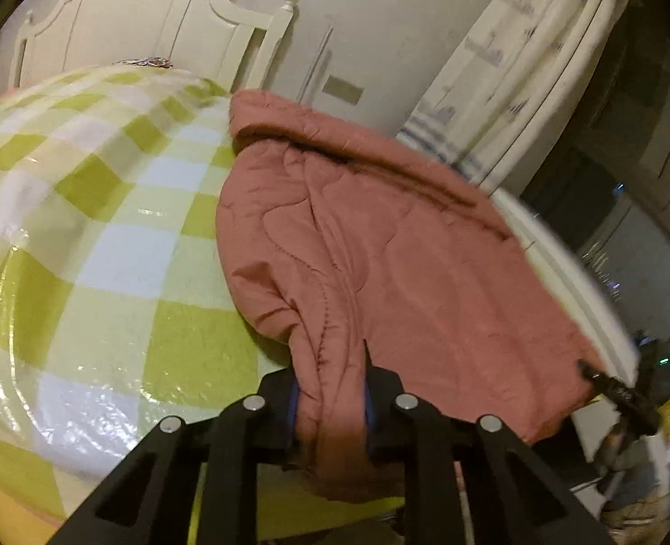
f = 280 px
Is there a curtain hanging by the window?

Yes, there is.

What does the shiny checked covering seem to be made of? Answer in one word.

Plastic

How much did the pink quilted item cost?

I can't tell its price from the photo.

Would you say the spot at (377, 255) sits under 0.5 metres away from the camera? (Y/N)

Y

